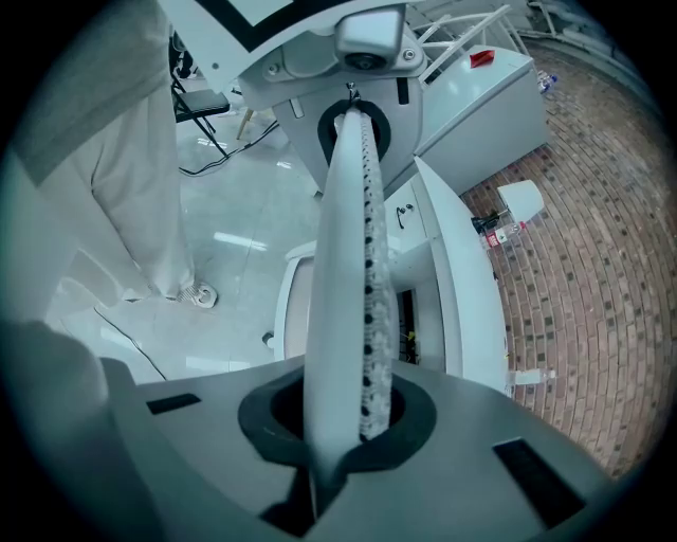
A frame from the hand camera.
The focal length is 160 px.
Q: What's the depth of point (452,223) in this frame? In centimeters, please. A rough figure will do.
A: It's roughly 47 centimeters from the lens.
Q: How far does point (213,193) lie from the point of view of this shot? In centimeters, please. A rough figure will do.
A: The depth is 77 centimeters.
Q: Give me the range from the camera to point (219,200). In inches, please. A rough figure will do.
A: Looks like 31 inches.
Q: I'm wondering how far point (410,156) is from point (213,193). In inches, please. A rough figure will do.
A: Roughly 47 inches.
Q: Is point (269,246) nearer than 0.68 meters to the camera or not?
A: Nope.
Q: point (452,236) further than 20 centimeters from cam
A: Yep.
